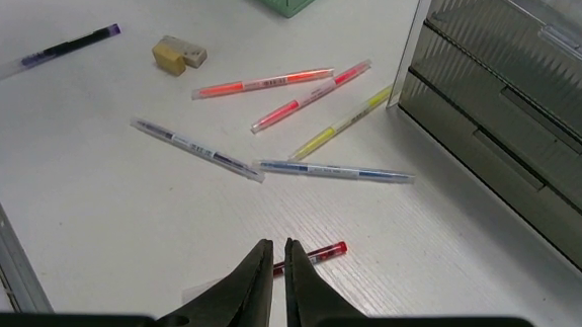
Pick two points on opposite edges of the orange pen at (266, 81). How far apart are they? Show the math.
Actual size ≈ 15.2 cm
Edges: (193, 94), (333, 71)
Size in pixels = √((333 − 193)² + (94 − 71)²) = 142 px
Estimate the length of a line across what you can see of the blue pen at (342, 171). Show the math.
Actual size ≈ 15.3 cm
Edges: (253, 164), (414, 178)
Size in pixels = √((414 − 253)² + (178 − 164)²) = 162 px
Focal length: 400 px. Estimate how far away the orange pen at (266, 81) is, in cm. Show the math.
Distance from the camera = focal length × actual size ÷ size in pixels = 400 × 15.2 ÷ 142 = 42.8 cm
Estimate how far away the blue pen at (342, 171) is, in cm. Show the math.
Distance from the camera = focal length × actual size ÷ size in pixels = 400 × 15.3 ÷ 162 = 37.8 cm
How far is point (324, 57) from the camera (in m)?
0.444
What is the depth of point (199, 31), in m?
0.465
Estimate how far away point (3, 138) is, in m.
0.400
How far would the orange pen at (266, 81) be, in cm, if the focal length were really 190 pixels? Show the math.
Distance from the camera = focal length × actual size ÷ size in pixels = 190 × 15.2 ÷ 142 = 20.3 cm
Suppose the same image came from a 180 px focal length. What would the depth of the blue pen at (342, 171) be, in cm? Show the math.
Distance from the camera = focal length × actual size ÷ size in pixels = 180 × 15.3 ÷ 162 = 17.0 cm
